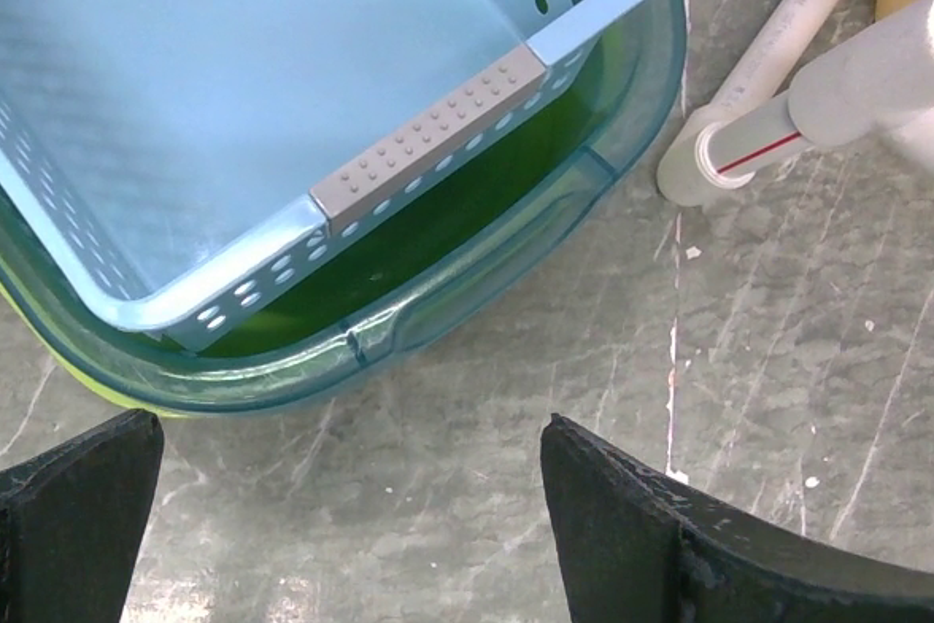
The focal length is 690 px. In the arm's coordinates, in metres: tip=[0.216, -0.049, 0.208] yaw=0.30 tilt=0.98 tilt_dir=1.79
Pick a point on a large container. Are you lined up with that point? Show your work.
Large container: at (258, 380)
Spot straight below the gripper: (315, 412)
Error right in the image ≈ -0.023 m
Error up in the image ≈ 0.011 m
Image right, in the arm's axes = (cos(yaw), sin(yaw)) = (cos(0.30), sin(0.30)) = (0.955, 0.296)
Image up, in the arm's axes = (-sin(yaw), cos(yaw)) = (-0.296, 0.955)
Move = error right * image right + error up * image up = -0.023 * (0.955, 0.296) + 0.011 * (-0.296, 0.955) = (-0.025, 0.004) m
Goal = tip + move = (0.216, -0.049) + (-0.025, 0.004) = (0.191, -0.045) m
Distance to move = sqrt((-0.025)^2 + 0.004^2) = 0.025 m
Lined up (within 0.02 m)? 0.025 >= 0.02, so no
